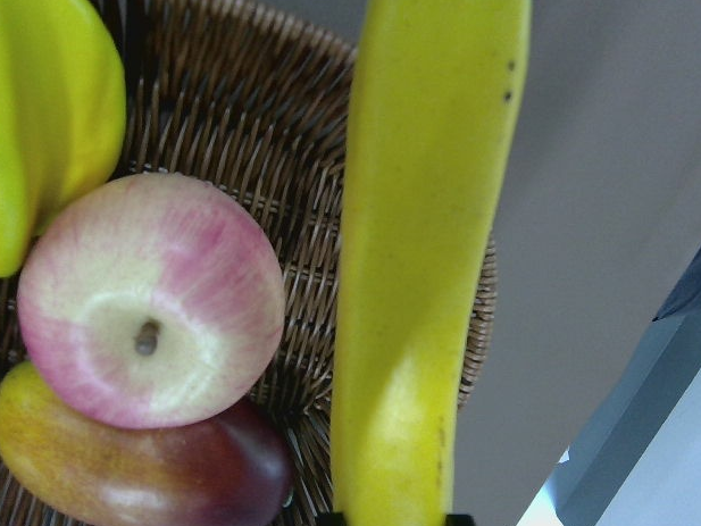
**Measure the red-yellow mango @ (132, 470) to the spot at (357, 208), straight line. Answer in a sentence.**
Measured in 3D, the distance from the red-yellow mango @ (132, 470) to the spot at (357, 208) is 14.8 cm.

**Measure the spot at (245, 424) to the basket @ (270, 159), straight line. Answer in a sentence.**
Measured in 3D, the distance from the spot at (245, 424) to the basket @ (270, 159) is 11.7 cm.

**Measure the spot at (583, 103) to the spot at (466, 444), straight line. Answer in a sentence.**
Measured in 3D, the distance from the spot at (583, 103) to the spot at (466, 444) is 21.1 cm.

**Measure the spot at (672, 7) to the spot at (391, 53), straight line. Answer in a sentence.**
Measured in 3D, the distance from the spot at (672, 7) to the spot at (391, 53) is 21.4 cm.

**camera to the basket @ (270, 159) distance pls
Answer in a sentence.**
From where the picture was taken, the basket @ (270, 159) is about 23.5 cm away.

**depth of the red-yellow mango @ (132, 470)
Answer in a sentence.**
The red-yellow mango @ (132, 470) has a depth from the camera of 20.5 cm.

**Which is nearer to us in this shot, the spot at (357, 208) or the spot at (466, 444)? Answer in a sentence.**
Between the spot at (466, 444) and the spot at (357, 208), the nearer to the camera turns out to be the spot at (357, 208).

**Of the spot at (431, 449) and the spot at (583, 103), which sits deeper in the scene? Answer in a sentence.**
Of the spot at (431, 449) and the spot at (583, 103), the one sitting further away is the spot at (583, 103).

